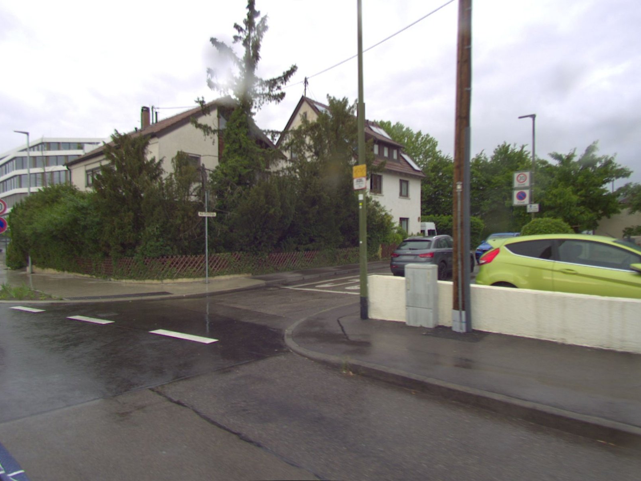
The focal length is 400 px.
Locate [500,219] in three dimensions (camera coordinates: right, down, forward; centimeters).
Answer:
(1803, -205, 4117)

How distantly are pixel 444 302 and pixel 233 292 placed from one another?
10025 millimetres

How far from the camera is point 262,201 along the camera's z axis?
14521 mm

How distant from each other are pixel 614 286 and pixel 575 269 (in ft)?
1.81

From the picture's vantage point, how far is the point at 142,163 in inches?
586

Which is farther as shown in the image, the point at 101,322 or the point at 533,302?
the point at 101,322

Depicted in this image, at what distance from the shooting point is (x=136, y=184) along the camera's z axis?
1430 centimetres

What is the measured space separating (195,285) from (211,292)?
1543 mm

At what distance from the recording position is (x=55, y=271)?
19570mm

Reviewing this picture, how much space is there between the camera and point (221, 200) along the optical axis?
16.7 meters

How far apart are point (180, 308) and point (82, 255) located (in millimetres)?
7001

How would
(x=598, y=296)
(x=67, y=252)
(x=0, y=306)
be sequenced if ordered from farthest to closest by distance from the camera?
1. (x=67, y=252)
2. (x=0, y=306)
3. (x=598, y=296)

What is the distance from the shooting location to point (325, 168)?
706 inches

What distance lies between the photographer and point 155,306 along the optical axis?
45.1ft

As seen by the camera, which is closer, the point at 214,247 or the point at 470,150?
the point at 470,150

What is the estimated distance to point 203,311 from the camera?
549 inches

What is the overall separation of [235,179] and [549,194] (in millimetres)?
12342

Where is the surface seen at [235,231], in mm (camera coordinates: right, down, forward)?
(-3271, -359, 15199)

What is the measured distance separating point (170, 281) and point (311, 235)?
6724 mm

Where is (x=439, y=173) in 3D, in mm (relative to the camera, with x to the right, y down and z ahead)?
(12790, -7017, 43830)

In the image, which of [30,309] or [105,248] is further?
[105,248]

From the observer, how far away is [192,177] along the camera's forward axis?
45.3 feet

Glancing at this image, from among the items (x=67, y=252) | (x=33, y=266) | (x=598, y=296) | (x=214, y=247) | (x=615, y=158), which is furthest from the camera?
(x=33, y=266)
